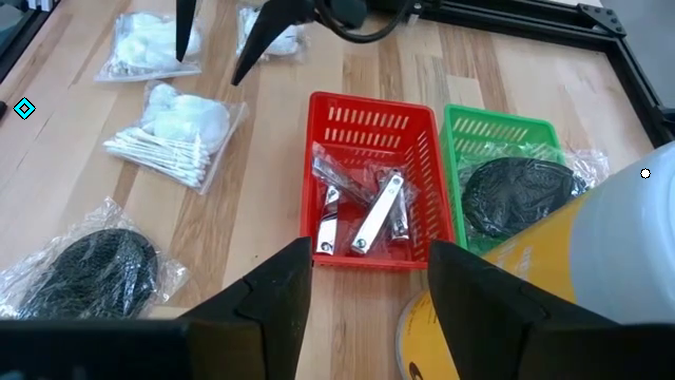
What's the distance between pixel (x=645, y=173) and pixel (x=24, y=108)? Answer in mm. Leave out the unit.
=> 435
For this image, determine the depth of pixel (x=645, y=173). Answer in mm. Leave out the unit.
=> 99
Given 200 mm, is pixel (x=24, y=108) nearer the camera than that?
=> nope
